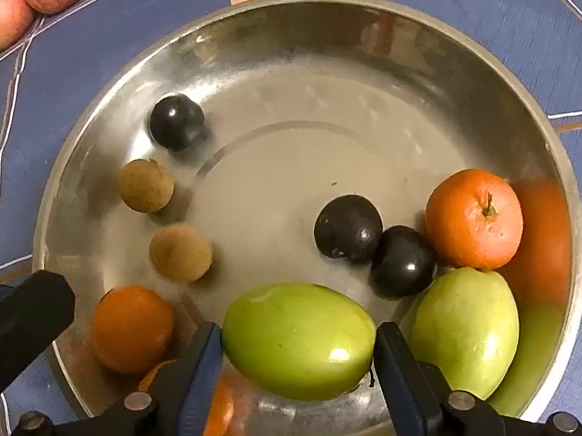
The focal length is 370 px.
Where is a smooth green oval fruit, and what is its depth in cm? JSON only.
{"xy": [300, 350], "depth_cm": 9.9}
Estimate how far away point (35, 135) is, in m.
0.198
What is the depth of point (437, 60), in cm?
14.6
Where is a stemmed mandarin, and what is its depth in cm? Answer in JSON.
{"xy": [474, 218], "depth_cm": 11.6}
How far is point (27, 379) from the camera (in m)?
0.155
